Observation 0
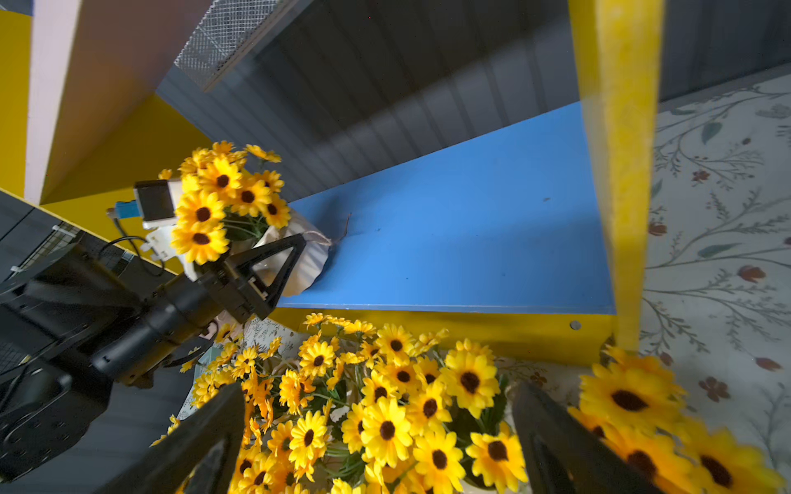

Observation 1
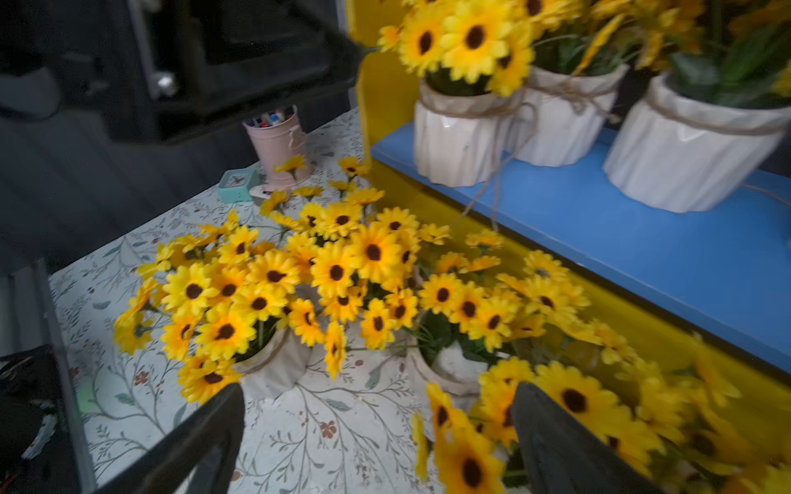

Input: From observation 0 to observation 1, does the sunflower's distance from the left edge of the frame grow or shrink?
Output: shrink
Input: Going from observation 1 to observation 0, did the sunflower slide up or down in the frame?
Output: down
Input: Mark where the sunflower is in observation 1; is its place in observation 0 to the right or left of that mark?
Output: right
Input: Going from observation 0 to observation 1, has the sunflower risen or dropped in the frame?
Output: risen
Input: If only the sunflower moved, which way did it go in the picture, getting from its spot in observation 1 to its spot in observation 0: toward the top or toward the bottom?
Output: toward the bottom
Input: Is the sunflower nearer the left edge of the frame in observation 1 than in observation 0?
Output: yes
